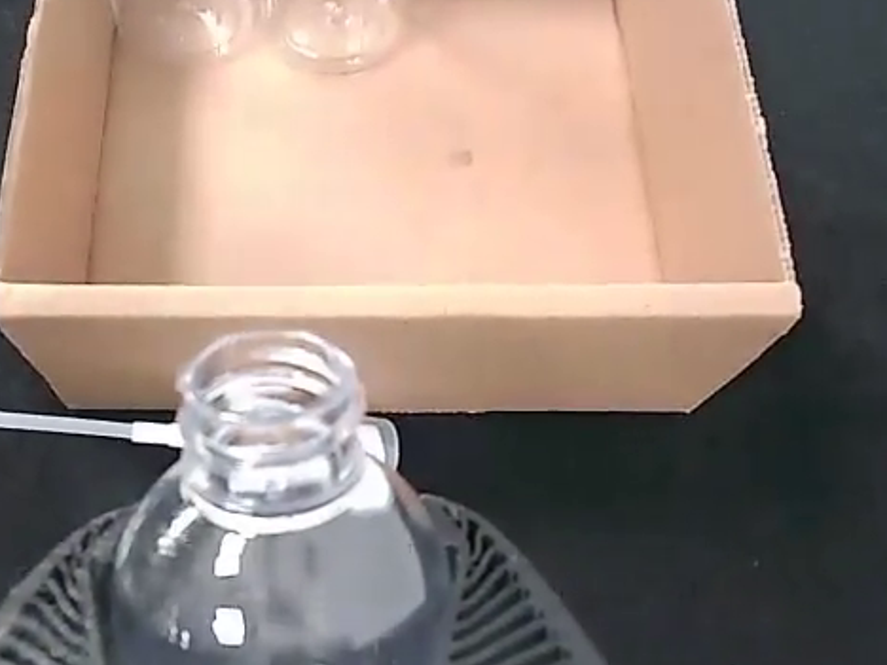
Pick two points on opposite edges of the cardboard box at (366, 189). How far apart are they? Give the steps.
Actual span ≈ 15.6 cm
Edges: (2, 189), (776, 189)
Span in pixels = 776 - 2 = 774 px
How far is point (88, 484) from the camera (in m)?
0.20
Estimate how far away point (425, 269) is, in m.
0.23
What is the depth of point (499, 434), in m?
0.21
